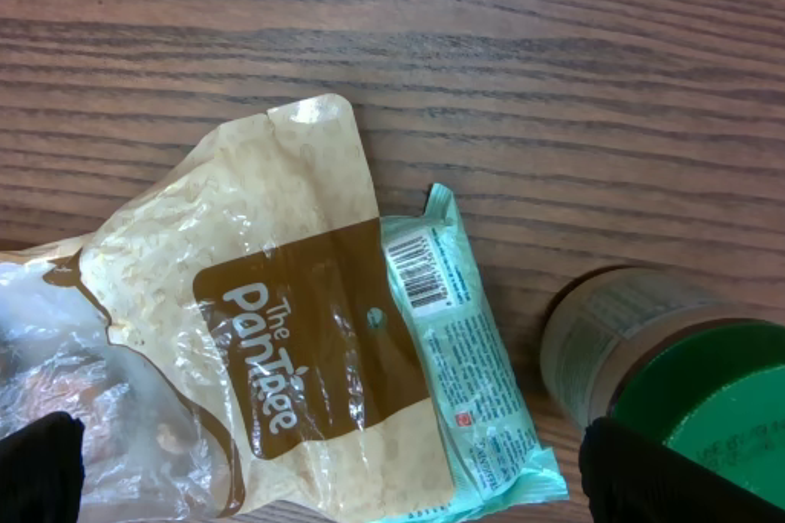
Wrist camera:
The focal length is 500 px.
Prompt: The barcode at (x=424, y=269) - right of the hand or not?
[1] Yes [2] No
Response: [1]

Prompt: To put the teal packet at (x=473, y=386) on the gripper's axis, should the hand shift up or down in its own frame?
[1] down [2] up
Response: [1]

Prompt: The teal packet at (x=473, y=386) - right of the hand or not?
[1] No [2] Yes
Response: [2]

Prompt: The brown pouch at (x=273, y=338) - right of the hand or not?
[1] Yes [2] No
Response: [2]

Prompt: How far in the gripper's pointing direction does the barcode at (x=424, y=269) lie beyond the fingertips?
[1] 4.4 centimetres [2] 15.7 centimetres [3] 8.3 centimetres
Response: [3]

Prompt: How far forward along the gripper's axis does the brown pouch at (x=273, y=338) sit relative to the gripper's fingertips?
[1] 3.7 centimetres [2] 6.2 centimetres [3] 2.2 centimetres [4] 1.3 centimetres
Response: [2]

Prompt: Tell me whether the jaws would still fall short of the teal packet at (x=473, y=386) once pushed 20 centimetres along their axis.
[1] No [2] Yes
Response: [1]

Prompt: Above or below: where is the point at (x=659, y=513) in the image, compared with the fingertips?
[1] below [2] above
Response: [1]

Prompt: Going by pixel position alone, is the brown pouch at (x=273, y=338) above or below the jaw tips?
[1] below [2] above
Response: [2]

